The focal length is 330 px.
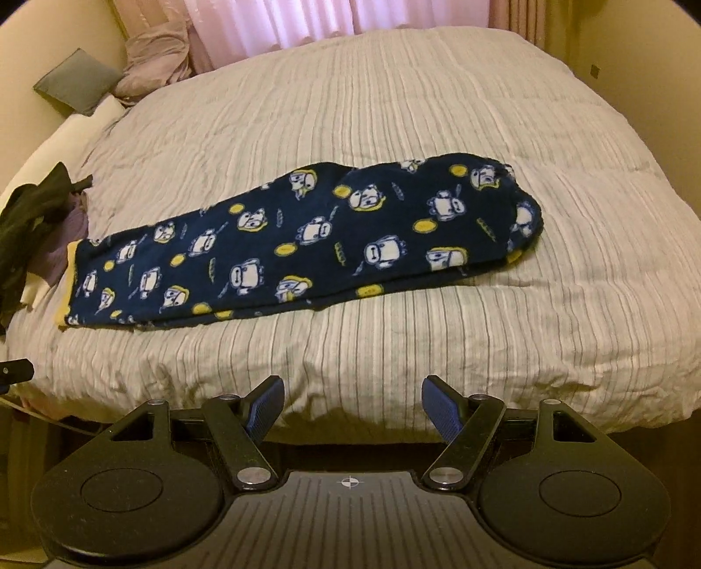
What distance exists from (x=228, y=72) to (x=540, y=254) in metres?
1.382

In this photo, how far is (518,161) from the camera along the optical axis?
0.522m

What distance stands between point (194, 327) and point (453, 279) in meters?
0.367

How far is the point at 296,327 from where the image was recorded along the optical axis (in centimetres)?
40.6

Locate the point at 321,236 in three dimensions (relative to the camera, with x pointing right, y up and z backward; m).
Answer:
(-0.045, 0.097, -0.468)

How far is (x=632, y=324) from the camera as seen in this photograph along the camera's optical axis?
0.321 metres

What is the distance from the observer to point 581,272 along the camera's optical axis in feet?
1.248

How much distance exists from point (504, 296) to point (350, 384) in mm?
222

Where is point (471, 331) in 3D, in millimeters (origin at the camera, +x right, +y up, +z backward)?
(136, -33, -357)

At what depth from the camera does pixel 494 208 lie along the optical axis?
0.415 m

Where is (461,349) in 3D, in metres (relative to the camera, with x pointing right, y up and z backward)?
(0.122, -0.052, -0.351)

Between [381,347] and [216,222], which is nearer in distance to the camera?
[381,347]

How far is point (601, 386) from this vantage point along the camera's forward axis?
0.321m

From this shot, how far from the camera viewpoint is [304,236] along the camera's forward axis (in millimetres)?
473

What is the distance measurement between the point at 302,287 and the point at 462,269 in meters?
0.209

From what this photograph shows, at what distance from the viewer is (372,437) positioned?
1.332 ft

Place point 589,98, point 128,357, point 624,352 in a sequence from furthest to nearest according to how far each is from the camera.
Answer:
point 589,98 > point 128,357 > point 624,352

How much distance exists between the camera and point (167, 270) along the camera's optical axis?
19.08 inches

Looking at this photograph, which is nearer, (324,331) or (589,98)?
(324,331)

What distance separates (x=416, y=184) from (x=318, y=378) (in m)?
0.315

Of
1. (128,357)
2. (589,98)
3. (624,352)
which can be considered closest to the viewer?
(624,352)

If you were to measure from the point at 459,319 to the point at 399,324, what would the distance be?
71 millimetres
